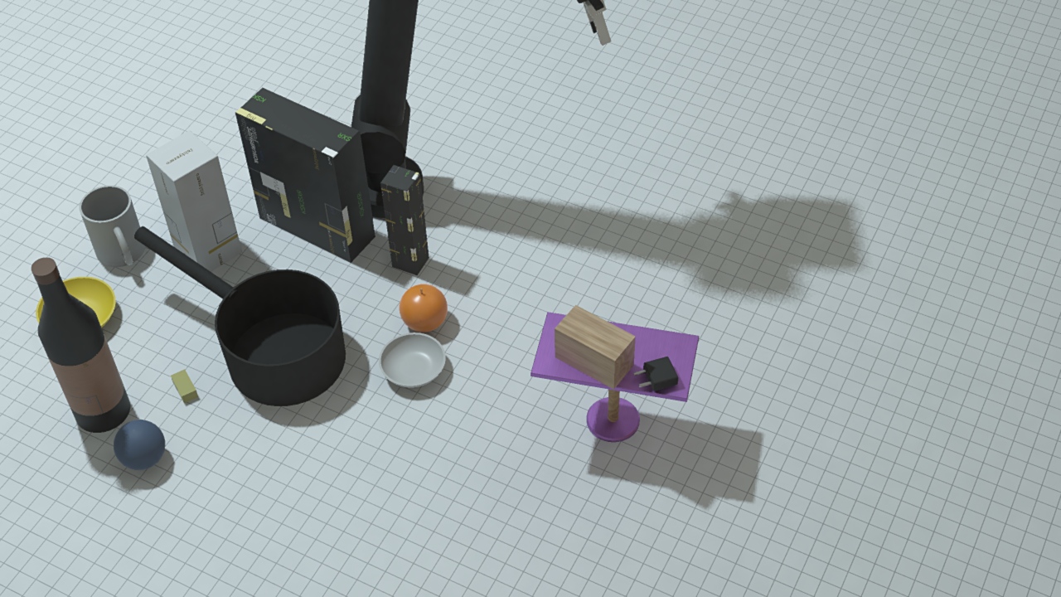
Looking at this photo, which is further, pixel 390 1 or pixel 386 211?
pixel 386 211

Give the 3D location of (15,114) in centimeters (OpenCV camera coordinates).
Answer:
(-84.3, -30.2, 243.4)

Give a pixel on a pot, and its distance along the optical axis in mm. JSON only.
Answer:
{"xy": [271, 328], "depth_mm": 2129}

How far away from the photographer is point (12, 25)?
101.51 inches

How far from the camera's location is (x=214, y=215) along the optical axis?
213.9 cm

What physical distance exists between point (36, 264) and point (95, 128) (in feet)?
2.10

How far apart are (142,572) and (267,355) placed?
362 millimetres

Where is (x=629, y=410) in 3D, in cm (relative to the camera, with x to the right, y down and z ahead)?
(13.4, 15.2, 202.0)

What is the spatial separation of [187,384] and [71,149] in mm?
548

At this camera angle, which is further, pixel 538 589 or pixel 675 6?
pixel 675 6

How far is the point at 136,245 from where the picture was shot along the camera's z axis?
2.21 m

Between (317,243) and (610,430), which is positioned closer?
(610,430)

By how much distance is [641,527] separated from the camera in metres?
1.91

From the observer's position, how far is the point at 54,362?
191.3 centimetres

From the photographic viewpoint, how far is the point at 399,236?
214.0 centimetres

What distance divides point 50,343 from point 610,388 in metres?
0.71

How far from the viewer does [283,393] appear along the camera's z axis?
79.60 inches

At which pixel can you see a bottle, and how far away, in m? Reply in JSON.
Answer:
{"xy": [79, 354], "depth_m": 1.896}

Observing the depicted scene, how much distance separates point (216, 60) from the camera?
2.51m
